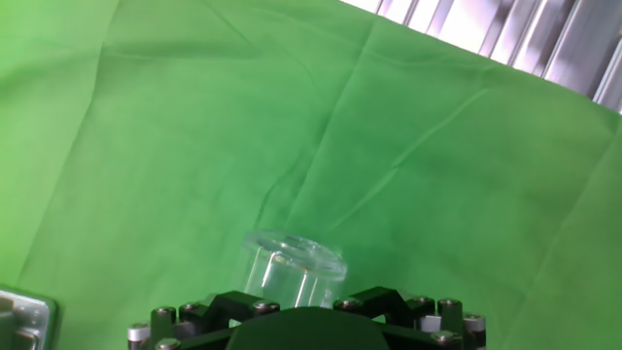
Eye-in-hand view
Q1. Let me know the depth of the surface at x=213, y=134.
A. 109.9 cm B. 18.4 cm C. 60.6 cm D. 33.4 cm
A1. D.

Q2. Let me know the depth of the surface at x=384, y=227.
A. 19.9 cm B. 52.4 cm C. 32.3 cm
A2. C.

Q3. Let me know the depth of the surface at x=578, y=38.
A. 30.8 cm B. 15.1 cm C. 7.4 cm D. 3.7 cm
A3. A.

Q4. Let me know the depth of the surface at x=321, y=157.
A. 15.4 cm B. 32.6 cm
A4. B.

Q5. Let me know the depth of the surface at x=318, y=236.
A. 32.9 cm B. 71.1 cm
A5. A.

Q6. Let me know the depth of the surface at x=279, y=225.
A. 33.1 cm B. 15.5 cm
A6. A.

